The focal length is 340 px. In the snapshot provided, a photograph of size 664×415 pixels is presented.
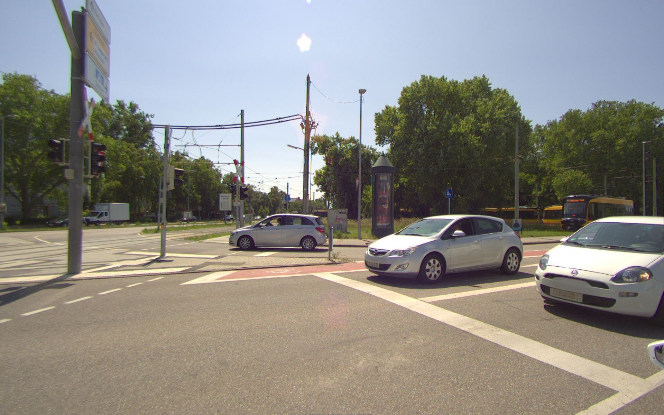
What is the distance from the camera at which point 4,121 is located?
41.0m

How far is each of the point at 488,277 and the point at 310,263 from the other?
499 centimetres

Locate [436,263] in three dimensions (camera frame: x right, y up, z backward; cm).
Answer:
(223, -111, -741)

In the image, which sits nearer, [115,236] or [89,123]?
[89,123]

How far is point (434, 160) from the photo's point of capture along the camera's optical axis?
38.4 metres

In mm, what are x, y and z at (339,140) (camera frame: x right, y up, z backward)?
(728, 9188, -46944)

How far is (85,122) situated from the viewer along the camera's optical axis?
8.50 m

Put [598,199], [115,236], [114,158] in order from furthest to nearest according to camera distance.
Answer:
1. [114,158]
2. [598,199]
3. [115,236]

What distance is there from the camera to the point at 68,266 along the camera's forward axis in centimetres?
820

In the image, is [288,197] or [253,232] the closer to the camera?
[253,232]

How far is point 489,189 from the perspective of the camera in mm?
46312

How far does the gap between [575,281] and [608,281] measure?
387 millimetres

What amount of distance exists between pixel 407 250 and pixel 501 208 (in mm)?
53453

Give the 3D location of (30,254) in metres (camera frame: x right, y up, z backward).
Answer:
(-10.68, -1.50, -11.98)

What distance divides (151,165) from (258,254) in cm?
6735

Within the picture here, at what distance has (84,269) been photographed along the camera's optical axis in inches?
337

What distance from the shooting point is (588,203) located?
3107cm

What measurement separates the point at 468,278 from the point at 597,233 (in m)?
2.58

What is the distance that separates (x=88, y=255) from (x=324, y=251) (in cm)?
812

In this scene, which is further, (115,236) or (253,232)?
(115,236)

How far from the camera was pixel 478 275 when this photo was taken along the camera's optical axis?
26.2ft

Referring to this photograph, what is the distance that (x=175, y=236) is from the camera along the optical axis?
21722 mm

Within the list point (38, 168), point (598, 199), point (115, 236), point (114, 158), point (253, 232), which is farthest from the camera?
point (114, 158)
